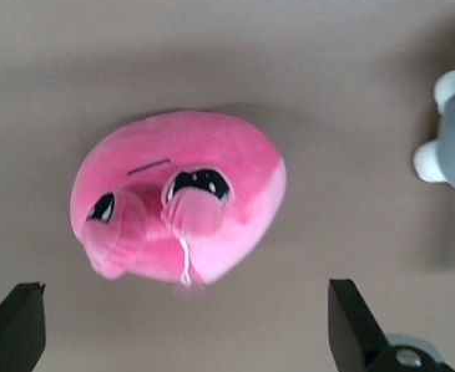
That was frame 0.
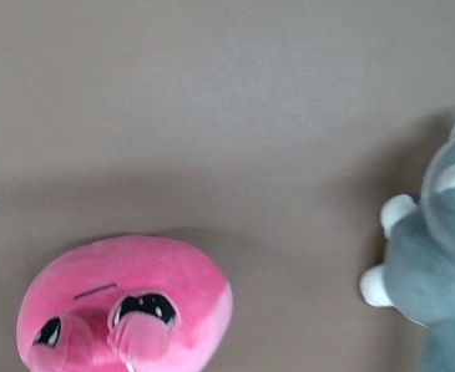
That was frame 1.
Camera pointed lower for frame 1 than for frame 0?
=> no
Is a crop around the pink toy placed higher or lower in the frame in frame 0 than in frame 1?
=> higher
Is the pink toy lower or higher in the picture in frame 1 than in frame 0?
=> lower
